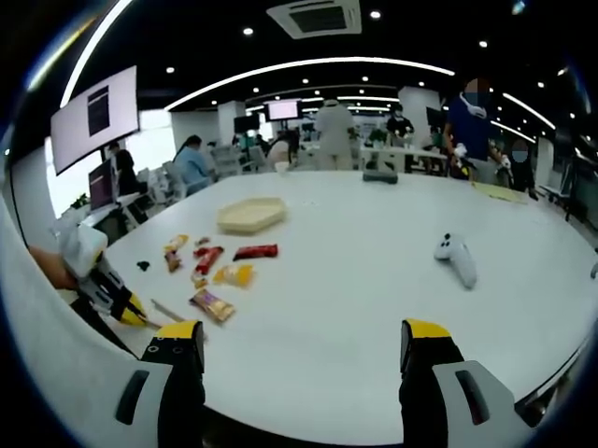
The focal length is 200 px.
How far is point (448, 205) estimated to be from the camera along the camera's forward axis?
565 mm

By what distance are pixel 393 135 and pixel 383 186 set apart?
10.133 feet

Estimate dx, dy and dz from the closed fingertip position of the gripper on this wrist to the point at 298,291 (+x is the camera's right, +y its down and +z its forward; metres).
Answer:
(-0.018, 0.039, 0.171)

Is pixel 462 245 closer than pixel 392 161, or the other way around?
pixel 462 245

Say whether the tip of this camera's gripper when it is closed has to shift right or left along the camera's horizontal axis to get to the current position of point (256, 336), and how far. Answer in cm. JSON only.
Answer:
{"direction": "left", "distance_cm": 7.2}

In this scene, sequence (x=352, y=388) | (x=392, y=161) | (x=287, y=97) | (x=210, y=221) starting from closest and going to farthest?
(x=352, y=388)
(x=210, y=221)
(x=392, y=161)
(x=287, y=97)

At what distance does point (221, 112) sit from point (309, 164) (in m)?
4.41

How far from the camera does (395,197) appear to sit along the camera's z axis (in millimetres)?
660

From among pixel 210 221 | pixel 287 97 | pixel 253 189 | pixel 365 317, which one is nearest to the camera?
pixel 365 317

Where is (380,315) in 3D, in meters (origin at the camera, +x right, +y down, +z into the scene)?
(0.106, 0.116, 0.238)

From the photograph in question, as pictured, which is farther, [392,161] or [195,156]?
[392,161]

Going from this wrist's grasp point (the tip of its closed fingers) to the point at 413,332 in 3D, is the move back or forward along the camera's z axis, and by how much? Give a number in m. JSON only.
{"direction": "back", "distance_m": 0.047}

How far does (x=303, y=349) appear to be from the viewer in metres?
0.21

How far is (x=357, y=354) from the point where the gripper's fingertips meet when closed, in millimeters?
121

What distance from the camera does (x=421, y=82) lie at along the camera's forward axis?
340.6 cm

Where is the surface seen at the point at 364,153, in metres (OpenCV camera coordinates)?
(0.953, -1.199, 2.774)

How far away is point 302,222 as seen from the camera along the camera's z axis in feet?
1.72

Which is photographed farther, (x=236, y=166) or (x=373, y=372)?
(x=236, y=166)

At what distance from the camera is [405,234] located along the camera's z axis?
42.2cm

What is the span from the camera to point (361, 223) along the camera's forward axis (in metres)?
0.49

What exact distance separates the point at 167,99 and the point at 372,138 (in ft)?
16.82

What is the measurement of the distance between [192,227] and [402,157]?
2.79 meters

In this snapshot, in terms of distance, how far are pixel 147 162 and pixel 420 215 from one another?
5.57 metres

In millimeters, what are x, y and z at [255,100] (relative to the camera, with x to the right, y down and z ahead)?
(-1527, -4239, 5242)

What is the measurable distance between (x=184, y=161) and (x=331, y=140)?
1718 mm

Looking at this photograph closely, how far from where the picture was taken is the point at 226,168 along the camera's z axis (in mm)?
2570

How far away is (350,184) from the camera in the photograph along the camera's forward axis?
2.772 feet
